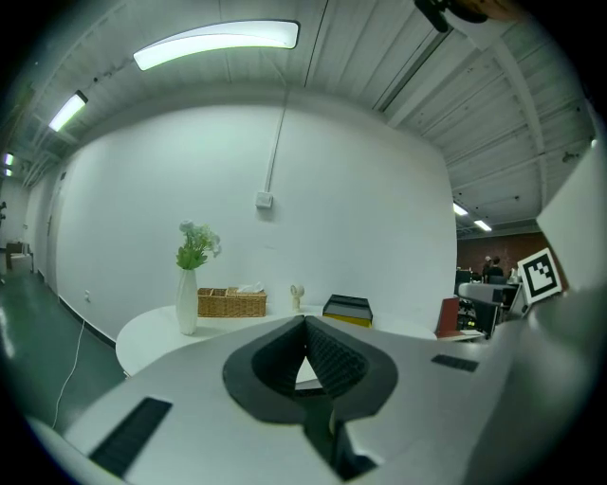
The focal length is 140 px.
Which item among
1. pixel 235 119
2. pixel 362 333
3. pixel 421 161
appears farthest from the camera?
pixel 421 161

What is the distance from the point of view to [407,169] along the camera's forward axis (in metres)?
1.03

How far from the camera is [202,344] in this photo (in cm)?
6.1

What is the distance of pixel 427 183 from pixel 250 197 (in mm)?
1568

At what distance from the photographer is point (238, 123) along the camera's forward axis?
829mm

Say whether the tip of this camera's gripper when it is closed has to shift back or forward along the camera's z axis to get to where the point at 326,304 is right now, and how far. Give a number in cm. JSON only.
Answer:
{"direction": "forward", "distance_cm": 51.7}

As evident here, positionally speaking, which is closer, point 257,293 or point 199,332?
point 199,332

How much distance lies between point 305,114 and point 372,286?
1411 millimetres

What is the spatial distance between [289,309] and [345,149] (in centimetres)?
115.4

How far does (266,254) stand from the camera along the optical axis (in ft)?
2.62

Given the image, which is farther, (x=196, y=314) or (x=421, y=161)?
(x=421, y=161)

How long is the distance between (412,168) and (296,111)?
44.64 inches

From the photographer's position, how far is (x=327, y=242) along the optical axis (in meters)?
0.86

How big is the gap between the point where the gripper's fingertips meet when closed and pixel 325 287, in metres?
0.77

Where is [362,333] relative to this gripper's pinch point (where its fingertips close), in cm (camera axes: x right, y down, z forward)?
(2.9, 0.2, -3.4)

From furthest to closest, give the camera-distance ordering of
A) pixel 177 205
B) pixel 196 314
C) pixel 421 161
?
pixel 421 161 > pixel 177 205 > pixel 196 314

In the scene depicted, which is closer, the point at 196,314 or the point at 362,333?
the point at 362,333

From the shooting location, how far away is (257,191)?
818 millimetres

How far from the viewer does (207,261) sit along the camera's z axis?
74.2 cm

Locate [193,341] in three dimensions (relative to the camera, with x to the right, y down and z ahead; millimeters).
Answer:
(-330, 295, 319)

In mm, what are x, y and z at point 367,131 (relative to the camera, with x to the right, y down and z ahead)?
(560, -993, 998)

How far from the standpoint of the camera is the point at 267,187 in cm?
82.4

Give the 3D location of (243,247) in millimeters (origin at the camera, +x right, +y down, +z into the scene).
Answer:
(-344, 20, 782)

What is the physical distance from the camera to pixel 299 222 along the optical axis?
84.4 centimetres

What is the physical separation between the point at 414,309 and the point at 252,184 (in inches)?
60.48

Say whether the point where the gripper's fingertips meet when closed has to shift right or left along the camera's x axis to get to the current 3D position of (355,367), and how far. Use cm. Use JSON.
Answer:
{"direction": "right", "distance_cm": 1.7}

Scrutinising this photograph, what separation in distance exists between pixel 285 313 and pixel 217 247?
462 mm
